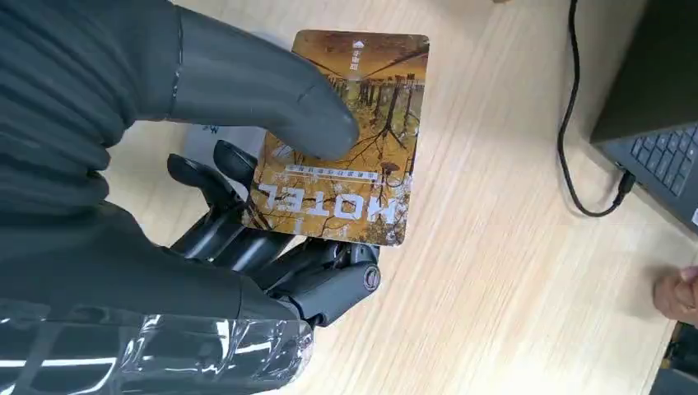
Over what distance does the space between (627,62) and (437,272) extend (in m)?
0.270

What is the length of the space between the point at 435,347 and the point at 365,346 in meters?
0.069

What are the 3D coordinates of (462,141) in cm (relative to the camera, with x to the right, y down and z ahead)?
(8.7, -4.6, 27.7)

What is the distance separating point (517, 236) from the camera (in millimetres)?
319

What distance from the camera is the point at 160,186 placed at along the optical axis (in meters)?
0.192

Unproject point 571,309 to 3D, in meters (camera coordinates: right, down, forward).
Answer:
(0.230, 0.114, 0.365)

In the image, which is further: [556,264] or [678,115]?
[556,264]

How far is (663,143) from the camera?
1.164 feet

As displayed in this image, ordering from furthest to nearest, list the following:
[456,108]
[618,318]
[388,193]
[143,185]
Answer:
[618,318] > [456,108] > [143,185] > [388,193]

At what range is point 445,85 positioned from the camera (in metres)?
0.262

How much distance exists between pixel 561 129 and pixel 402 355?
0.242 m

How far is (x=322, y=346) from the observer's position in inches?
9.92

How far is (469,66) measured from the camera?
26.9 cm

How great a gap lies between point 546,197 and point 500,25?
15.7 centimetres

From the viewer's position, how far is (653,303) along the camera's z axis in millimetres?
419

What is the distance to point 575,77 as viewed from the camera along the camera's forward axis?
306 mm

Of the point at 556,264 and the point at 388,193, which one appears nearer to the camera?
the point at 388,193

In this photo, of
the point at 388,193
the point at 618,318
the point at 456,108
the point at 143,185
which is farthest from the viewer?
the point at 618,318

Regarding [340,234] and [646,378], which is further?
[646,378]

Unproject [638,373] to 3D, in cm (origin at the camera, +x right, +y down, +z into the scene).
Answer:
(34.9, 21.0, 42.7)

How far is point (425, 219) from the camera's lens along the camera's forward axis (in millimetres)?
274

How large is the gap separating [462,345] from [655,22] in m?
0.338

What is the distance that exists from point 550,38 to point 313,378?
13.07 inches
